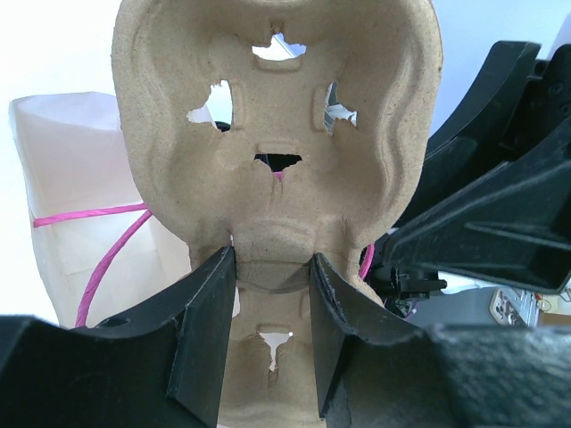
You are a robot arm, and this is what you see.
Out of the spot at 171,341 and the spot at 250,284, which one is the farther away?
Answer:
The spot at 250,284 is farther.
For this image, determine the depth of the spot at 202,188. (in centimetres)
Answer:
It's roughly 14.1 centimetres from the lens.
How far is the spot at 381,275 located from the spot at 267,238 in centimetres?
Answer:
Just about 49.4 centimetres.
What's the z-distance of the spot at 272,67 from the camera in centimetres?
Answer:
13.6 centimetres.
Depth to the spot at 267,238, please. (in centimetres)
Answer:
The spot at 267,238 sits about 14.0 centimetres away.
